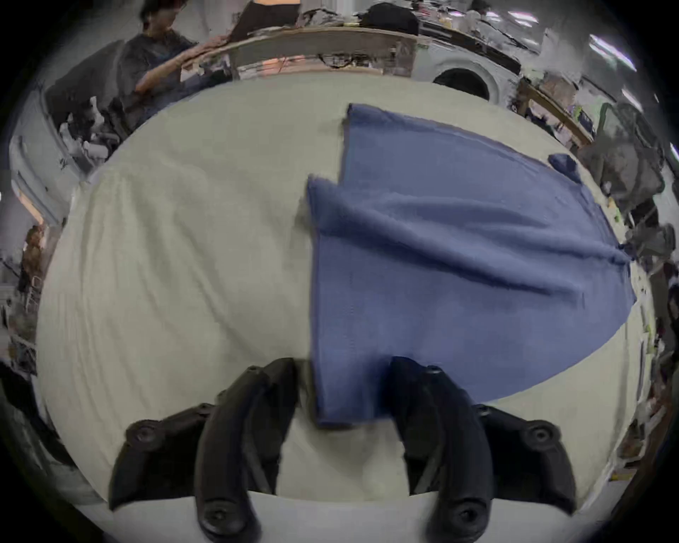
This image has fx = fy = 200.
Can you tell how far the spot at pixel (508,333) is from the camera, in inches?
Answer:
5.5in
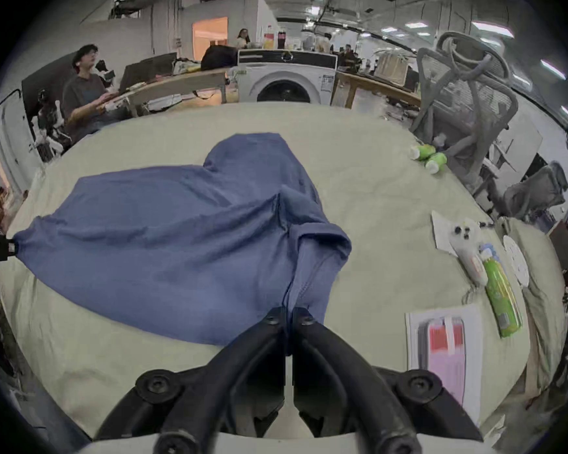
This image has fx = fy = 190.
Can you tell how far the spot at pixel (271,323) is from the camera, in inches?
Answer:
3.4in
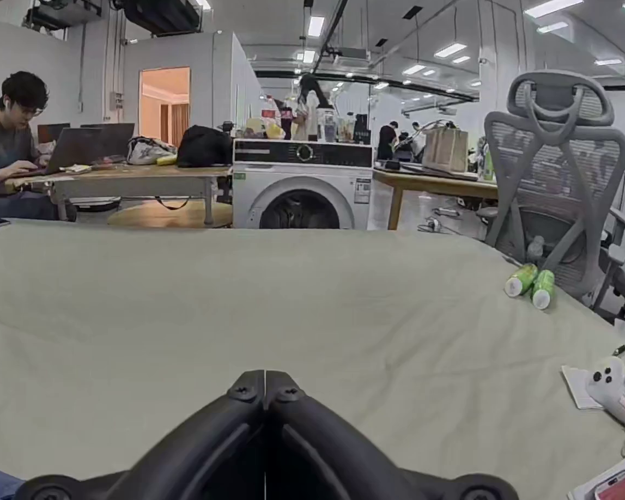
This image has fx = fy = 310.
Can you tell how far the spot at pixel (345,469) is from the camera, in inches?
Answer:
2.4in
